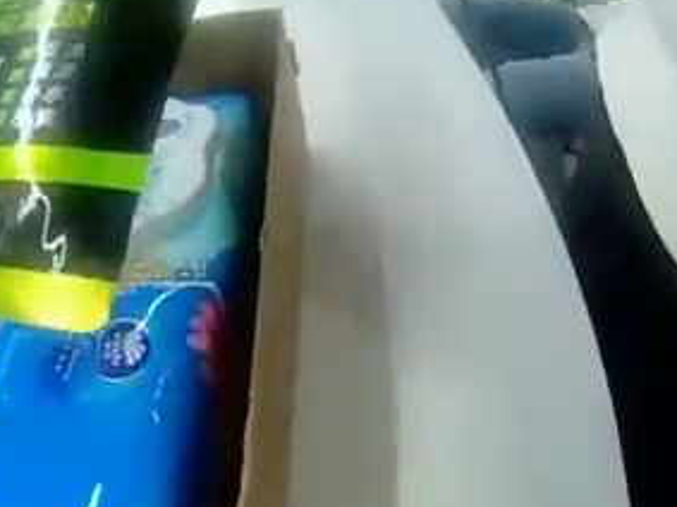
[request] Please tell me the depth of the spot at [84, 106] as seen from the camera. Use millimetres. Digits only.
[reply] 75
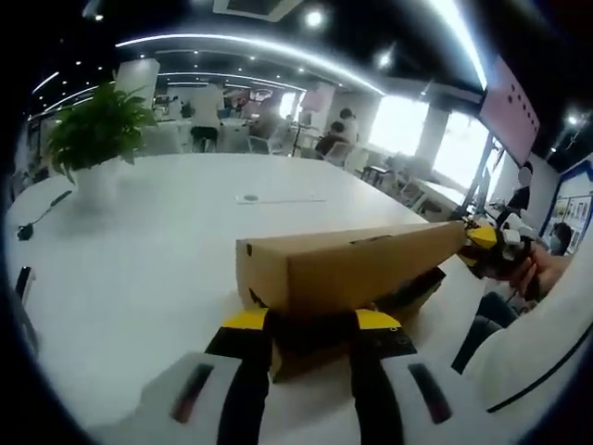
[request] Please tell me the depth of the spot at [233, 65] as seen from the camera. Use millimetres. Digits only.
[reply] 3613
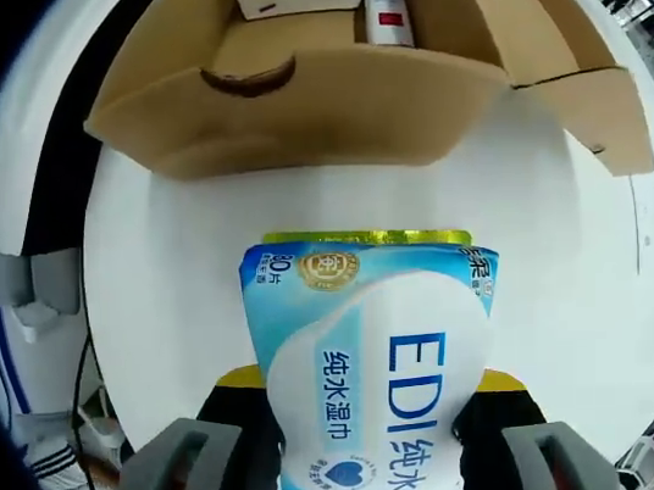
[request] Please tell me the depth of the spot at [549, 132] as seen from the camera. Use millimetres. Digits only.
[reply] 136
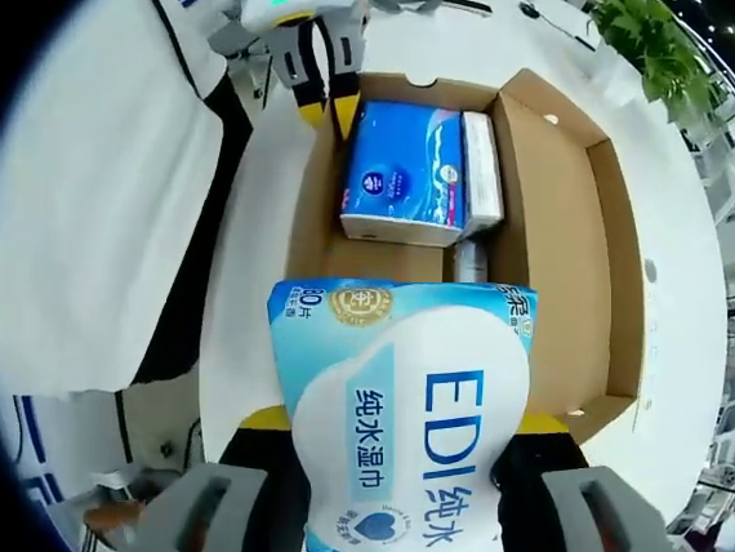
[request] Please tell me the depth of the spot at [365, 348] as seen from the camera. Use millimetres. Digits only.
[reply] 71
